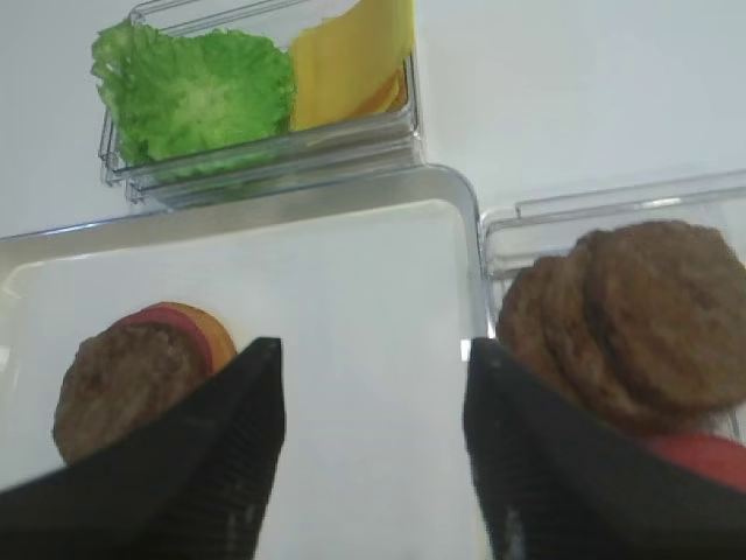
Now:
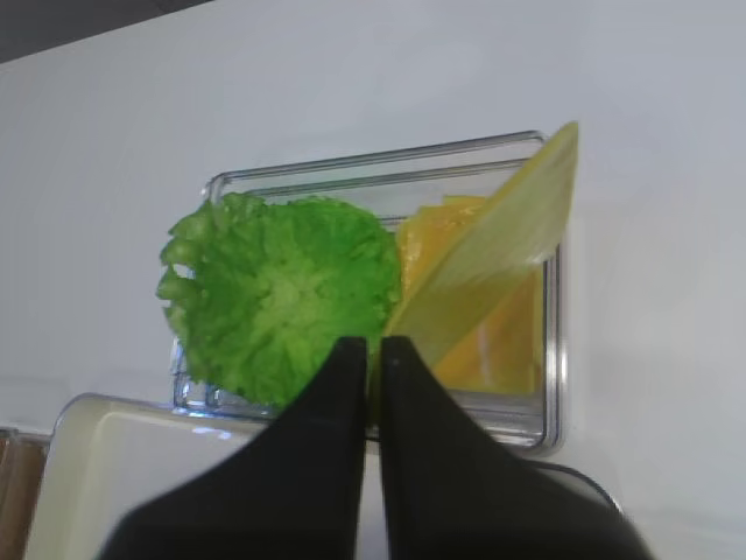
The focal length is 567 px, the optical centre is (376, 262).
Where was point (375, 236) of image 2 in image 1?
[271, 50]
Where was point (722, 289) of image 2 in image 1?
[517, 59]
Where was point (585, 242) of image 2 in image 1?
[428, 49]
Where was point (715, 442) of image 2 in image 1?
[522, 148]
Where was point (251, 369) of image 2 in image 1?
[174, 147]
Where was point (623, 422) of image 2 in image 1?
[463, 152]
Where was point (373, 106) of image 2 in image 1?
out of view
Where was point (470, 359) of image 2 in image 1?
[353, 102]
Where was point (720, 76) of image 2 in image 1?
out of view
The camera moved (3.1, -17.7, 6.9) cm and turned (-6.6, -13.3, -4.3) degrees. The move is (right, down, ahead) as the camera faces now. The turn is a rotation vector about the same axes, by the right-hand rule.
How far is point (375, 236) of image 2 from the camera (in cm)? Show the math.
Match in image 1: (271, 50)
Lens distortion: small
Without the rotation = (271, 50) rotated by (6.6, 13.3, 4.3) degrees = (421, -28)
Shift in y = -28 − 236 = -264 px
Pixels from centre = -28 − 262 = -290 px
Depth = (focal length × move down − pixels from centre × move ahead) / shift = (567 × (-17.7) − (-290) × 6.9) / (-264) = (-10035.9 − (-2001)) / (-264) = -8034.9 / (-264) = 30.4 cm
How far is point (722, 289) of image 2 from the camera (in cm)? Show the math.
Match in image 1: (517, 59)
Lens distortion: small
Without the rotation = (517, 59) rotated by (6.6, 13.3, 4.3) degrees = (701, -25)
Shift in y = -25 − 289 = -314 px
Pixels from centre = -25 − 262 = -287 px
Depth = (focal length × move down − pixels from centre × move ahead) / shift = (567 × (-17.7) − (-287) × 6.9) / (-314) = (-10035.9 − (-1980.3)) / (-314) = -8055.6 / (-314) = 25.7 cm
